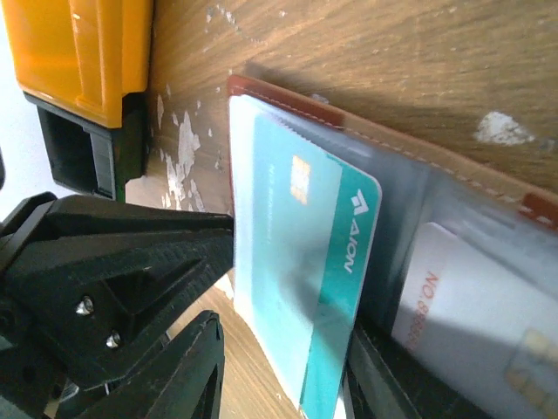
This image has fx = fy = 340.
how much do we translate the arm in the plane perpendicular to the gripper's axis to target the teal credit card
right: 0.8 centimetres, up: 3.6 centimetres

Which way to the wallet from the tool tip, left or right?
right

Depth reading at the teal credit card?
8.3 centimetres

